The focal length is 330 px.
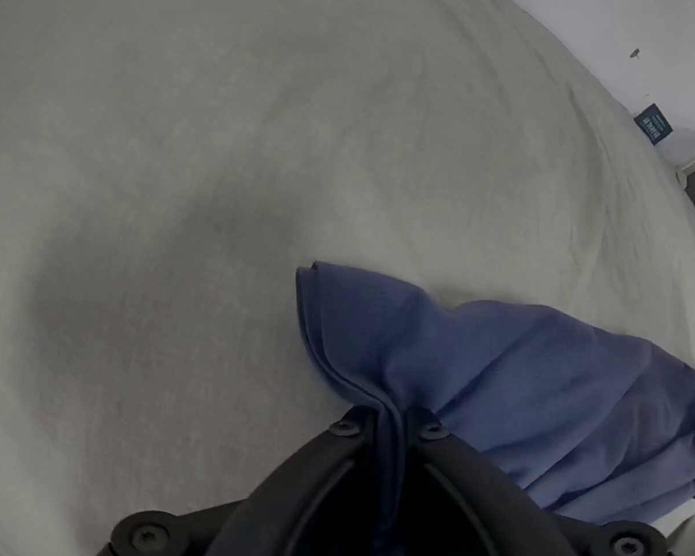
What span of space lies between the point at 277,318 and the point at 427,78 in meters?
0.19

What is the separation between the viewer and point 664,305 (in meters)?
0.27

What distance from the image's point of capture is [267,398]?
0.335 feet

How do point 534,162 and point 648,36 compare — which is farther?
point 648,36

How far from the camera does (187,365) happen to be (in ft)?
0.32

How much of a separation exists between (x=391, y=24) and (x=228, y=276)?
0.780 ft

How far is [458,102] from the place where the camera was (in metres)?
0.20

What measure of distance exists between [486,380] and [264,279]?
99 mm

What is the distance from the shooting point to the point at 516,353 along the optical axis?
0.14 metres

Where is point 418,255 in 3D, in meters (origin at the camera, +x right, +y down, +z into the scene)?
(0.032, -0.010, 0.143)

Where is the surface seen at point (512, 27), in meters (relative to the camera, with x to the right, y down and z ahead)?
(0.257, -0.420, 0.388)

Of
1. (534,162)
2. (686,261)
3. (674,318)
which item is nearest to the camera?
(534,162)

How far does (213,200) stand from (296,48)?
113 millimetres

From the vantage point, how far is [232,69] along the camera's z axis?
0.452 feet

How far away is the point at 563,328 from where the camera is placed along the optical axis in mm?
145

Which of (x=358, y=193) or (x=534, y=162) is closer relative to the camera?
(x=358, y=193)

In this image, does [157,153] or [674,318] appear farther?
[674,318]

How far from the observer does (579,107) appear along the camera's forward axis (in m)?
0.36

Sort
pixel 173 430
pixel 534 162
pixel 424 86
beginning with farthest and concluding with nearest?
pixel 534 162 → pixel 424 86 → pixel 173 430

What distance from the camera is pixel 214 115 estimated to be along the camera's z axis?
0.13 metres

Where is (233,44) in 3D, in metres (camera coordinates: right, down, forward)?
(-0.067, -0.125, 0.144)

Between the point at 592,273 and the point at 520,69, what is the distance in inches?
10.40

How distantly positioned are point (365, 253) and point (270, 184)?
4.8 centimetres
